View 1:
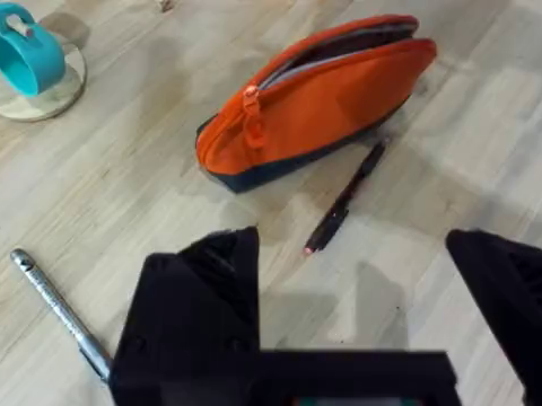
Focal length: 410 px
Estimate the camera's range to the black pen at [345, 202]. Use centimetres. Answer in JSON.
{"result_cm": 38.5}

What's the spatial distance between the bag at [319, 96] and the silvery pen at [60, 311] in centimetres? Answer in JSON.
{"result_cm": 27.4}

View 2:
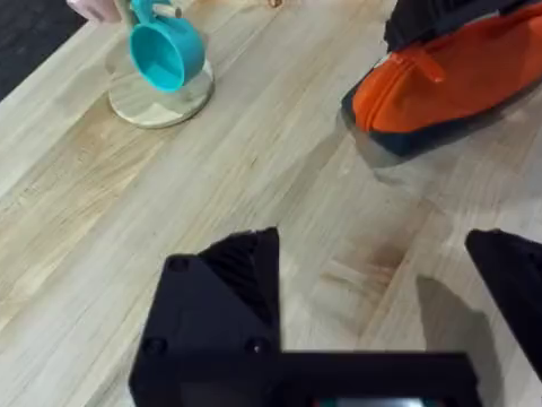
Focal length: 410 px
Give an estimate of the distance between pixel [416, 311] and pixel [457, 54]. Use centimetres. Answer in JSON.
{"result_cm": 18.1}

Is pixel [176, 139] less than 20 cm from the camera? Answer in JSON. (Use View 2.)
{"result": false}

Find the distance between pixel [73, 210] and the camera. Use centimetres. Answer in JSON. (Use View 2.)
{"result_cm": 35.4}

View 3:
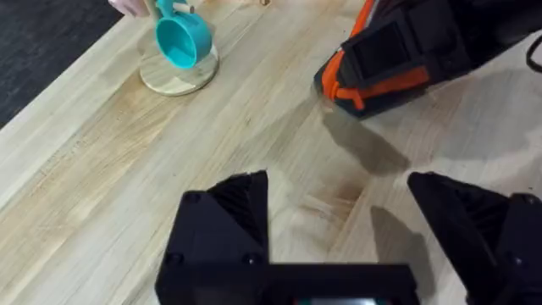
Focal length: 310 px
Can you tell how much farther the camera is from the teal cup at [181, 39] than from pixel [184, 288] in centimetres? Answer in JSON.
{"result_cm": 22.6}

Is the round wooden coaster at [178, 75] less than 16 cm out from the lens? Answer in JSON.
{"result": false}

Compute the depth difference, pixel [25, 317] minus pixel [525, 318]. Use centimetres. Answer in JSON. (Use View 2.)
{"result_cm": 18.1}

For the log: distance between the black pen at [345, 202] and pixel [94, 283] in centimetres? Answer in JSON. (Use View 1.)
{"result_cm": 23.5}

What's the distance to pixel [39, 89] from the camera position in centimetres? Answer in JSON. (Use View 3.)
{"result_cm": 157.0}

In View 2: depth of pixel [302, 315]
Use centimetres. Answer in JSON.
{"result_cm": 29.7}

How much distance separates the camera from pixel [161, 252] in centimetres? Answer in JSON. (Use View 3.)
{"result_cm": 30.1}

